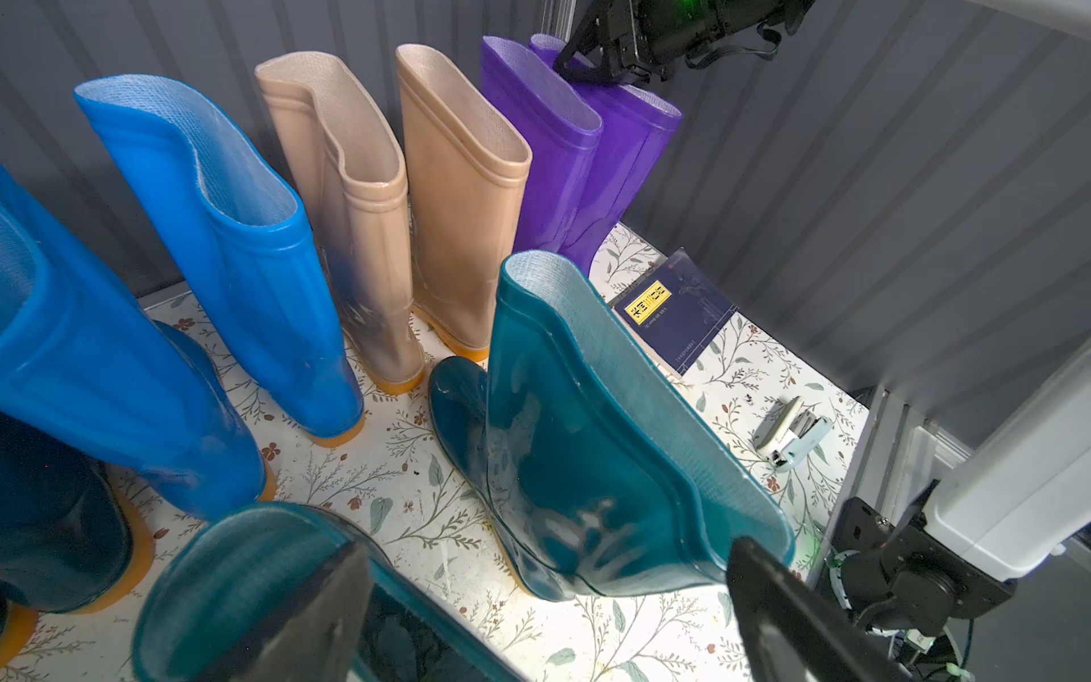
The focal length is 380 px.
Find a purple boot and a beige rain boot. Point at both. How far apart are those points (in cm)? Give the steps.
Purple boot: at (532, 95), depth ≈ 31.2 cm
Beige rain boot: at (467, 152), depth ≈ 27.3 cm
Difference in the image plane ≈ 7.6 cm
Depth difference = 31.2 - 27.3 = 3.9 cm
Straight-line distance = √(difference in the image plane² + depth difference²) = √(7.6² + 3.9²) = 8.5 cm
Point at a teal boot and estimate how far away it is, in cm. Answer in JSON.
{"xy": [619, 495], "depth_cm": 17.8}
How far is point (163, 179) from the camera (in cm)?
23.3
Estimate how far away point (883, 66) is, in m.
0.42
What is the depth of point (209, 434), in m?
0.26
